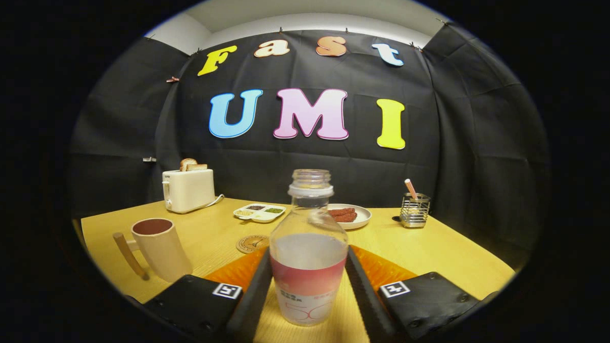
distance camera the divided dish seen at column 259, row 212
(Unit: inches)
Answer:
20.2 in.
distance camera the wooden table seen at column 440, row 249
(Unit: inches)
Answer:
9.4 in.
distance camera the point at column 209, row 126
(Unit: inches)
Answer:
31.0 in.
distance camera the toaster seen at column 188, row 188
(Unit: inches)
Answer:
19.0 in.
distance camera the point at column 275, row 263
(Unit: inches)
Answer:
4.2 in.
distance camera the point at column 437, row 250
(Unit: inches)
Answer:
9.3 in.
